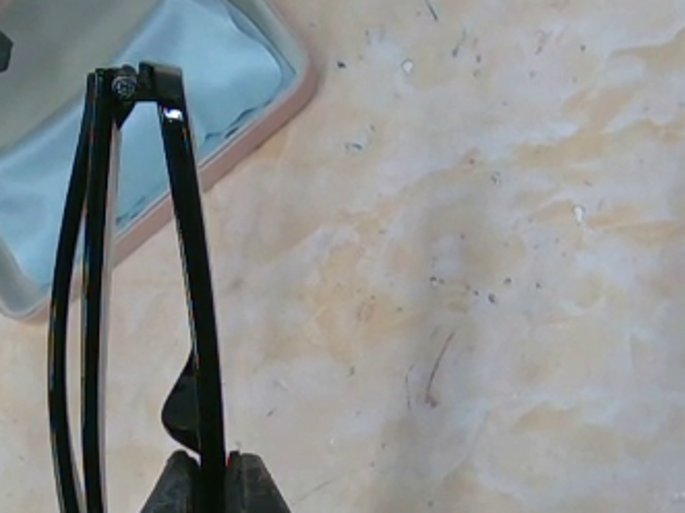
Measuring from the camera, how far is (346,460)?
28.3cm

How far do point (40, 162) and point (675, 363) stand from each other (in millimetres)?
251

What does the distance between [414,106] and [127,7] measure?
0.114 m

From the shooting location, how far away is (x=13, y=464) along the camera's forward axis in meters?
0.320

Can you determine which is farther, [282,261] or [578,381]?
[282,261]

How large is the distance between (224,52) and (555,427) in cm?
18.2

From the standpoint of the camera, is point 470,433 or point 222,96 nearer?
point 470,433

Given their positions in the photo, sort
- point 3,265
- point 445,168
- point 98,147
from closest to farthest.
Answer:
1. point 98,147
2. point 445,168
3. point 3,265

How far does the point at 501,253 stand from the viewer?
28.8 centimetres

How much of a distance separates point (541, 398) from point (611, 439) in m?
0.025

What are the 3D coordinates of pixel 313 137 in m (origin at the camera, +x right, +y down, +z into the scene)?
(-0.012, -0.045, 0.320)

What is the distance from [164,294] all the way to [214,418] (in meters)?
0.203

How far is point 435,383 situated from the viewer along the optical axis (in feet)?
0.925

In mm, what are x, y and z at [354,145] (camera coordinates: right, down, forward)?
(4, -41, 314)

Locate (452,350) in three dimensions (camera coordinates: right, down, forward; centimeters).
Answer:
(3.7, 3.3, 28.3)

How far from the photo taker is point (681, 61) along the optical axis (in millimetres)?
289

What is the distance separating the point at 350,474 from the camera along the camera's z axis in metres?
0.281

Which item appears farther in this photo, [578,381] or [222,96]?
[222,96]

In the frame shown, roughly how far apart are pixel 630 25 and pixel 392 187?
9.5 cm

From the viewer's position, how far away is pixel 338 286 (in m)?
0.301

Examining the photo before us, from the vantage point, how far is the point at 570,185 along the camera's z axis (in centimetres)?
28.8

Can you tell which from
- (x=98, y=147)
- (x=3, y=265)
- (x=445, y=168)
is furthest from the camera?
(x=3, y=265)

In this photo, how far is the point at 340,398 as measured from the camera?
11.40 inches
